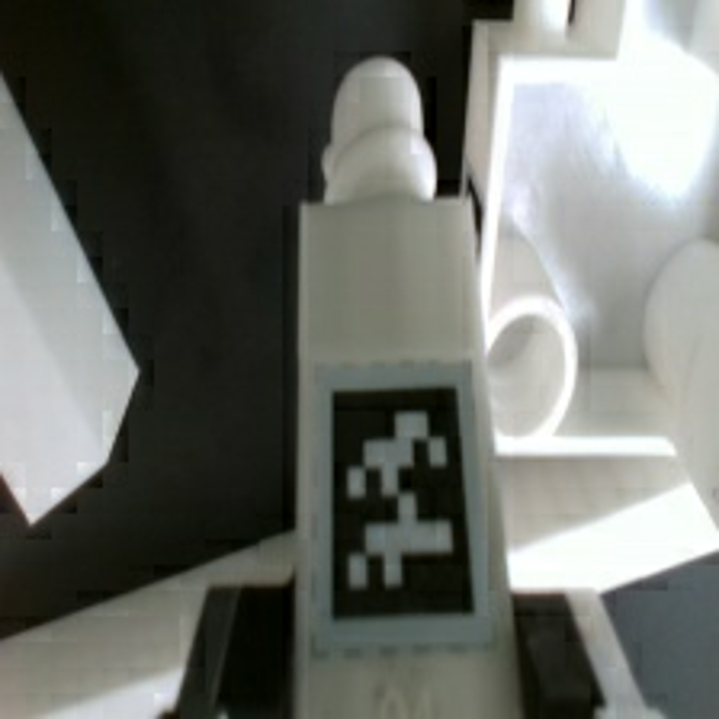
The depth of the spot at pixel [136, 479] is 19.9 centimetres.
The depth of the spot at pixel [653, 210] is 17.5 centimetres.
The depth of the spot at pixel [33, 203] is 15.6 centimetres.
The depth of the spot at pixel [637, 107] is 16.5 centimetres.
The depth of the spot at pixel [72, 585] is 21.1 centimetres.
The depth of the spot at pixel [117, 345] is 17.8 centimetres.
